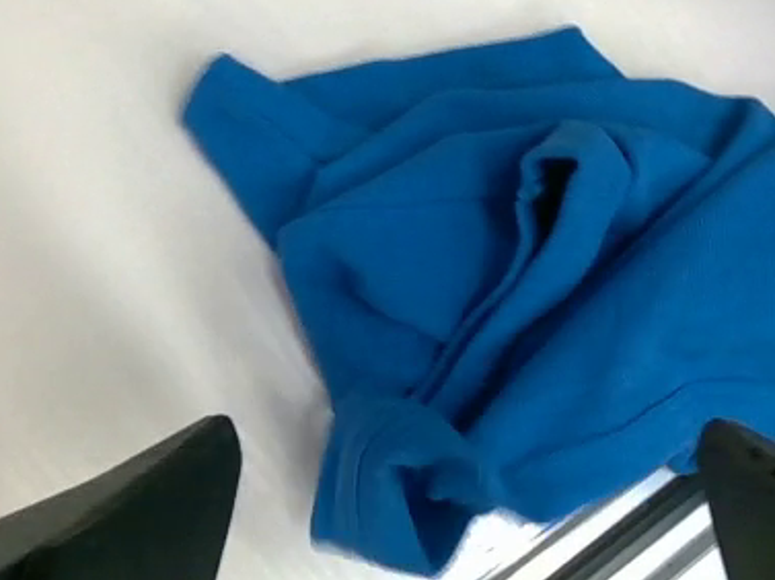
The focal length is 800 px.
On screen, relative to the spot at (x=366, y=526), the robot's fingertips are higher.
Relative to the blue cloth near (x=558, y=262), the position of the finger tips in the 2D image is lower.
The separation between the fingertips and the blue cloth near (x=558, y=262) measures 13.1 cm.
